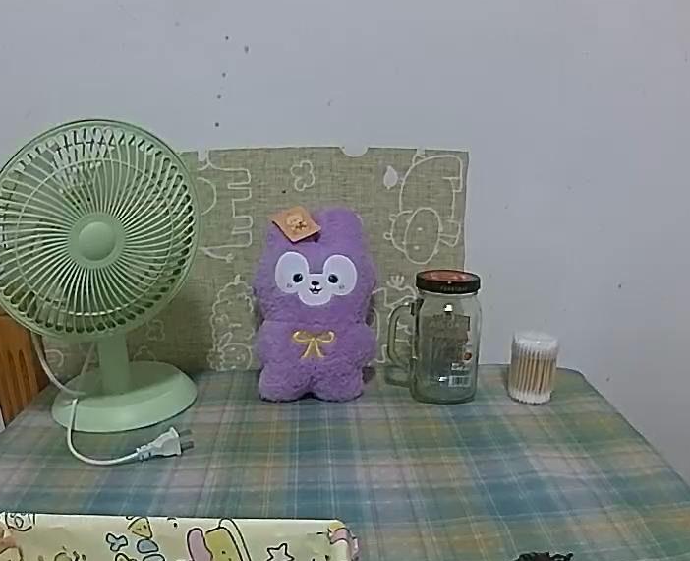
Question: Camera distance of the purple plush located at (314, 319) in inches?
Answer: 26.1 inches or so.

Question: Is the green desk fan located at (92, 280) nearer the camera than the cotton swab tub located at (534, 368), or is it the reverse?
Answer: The green desk fan is nearer.

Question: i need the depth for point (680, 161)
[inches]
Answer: Maybe 29.5 inches.

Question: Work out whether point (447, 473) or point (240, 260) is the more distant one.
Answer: Point (240, 260) lies farther out.

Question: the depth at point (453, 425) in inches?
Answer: It's 24.0 inches away.

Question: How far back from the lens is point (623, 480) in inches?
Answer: Somewhere near 19.5 inches.

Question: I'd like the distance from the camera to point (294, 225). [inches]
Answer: Somewhere near 27.8 inches.

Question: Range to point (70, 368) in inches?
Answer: The camera is 29.8 inches from point (70, 368).

